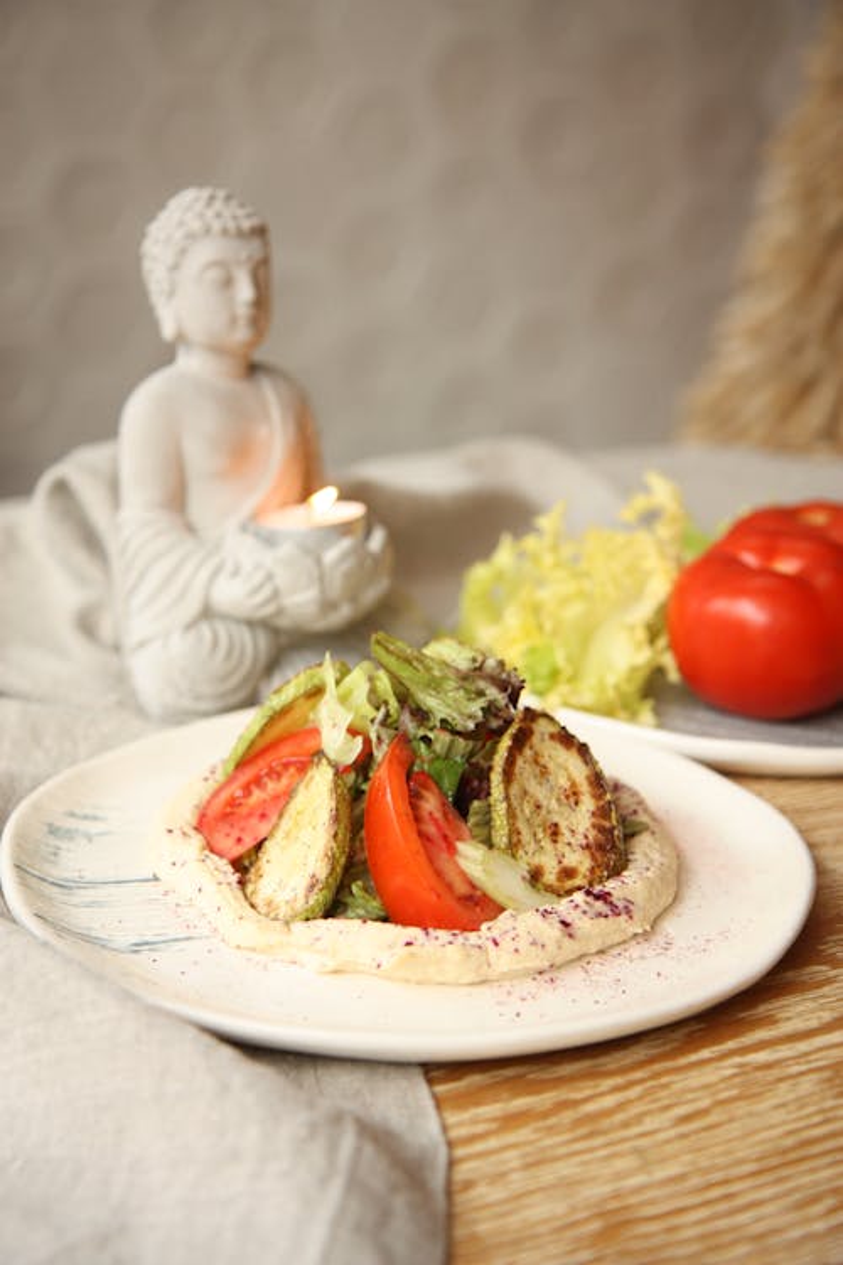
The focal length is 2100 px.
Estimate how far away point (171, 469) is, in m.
0.823
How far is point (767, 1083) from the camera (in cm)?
60.2
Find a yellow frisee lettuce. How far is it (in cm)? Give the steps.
Pixel: (584, 604)
Edge pixels: (510, 663), (688, 520)
Apparent size = sqrt((688 - 510)^2 + (663 - 520)^2) = 228 px
Real size ≈ 9.6 cm
Distance = focal length * real size / apparent size = 2100 * 9.6 / 228 = 88.4 cm
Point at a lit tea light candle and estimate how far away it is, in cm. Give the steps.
Pixel: (314, 520)
Edge pixels: (253, 527), (365, 513)
Apparent size = sqrt((365 - 253)^2 + (527 - 513)^2) = 113 px
Real size ≈ 4.3 cm
Distance = focal length * real size / apparent size = 2100 * 4.3 / 113 = 79.9 cm
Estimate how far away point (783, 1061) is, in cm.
61.0
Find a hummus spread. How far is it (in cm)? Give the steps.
Pixel: (424, 947)
Edge pixels: (166, 886), (656, 916)
Apparent size = sqrt((656 - 166)^2 + (916 - 886)^2) = 491 px
Real size ≈ 14.7 cm
Distance = focal length * real size / apparent size = 2100 * 14.7 / 491 = 62.9 cm
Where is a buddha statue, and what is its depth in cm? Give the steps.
Pixel: (220, 483)
Edge pixels: (204, 189), (230, 705)
Apparent size = sqrt((230 - 204)^2 + (705 - 189)^2) = 517 px
Real size ≈ 20.1 cm
Distance = focal length * real size / apparent size = 2100 * 20.1 / 517 = 81.6 cm
